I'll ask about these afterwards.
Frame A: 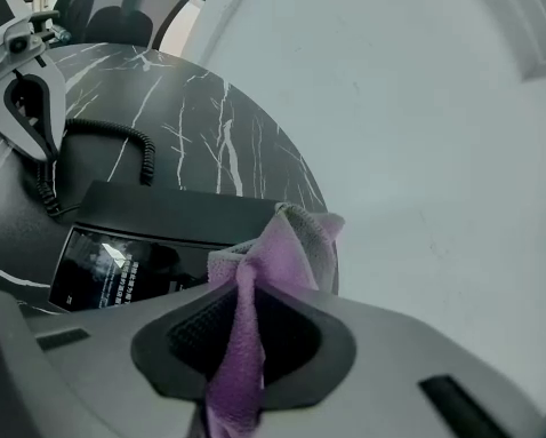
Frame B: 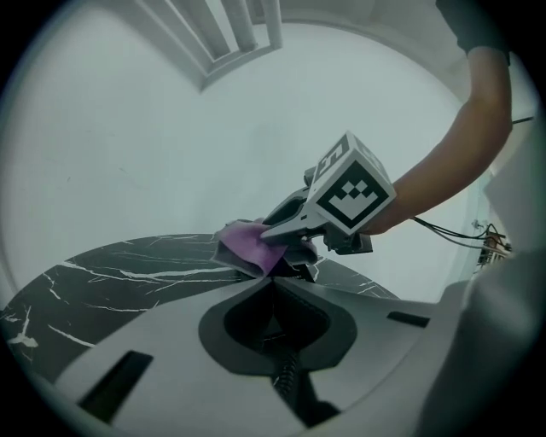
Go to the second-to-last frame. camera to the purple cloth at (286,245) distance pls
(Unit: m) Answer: 0.123 m
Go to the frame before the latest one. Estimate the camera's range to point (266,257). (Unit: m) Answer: 0.122 m
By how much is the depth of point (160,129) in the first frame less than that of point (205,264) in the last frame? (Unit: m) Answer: 0.072 m
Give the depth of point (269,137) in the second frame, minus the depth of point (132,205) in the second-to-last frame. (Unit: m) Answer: 0.505 m
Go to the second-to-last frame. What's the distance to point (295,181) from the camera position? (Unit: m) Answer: 0.384 m
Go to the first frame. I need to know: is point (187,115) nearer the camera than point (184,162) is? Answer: no
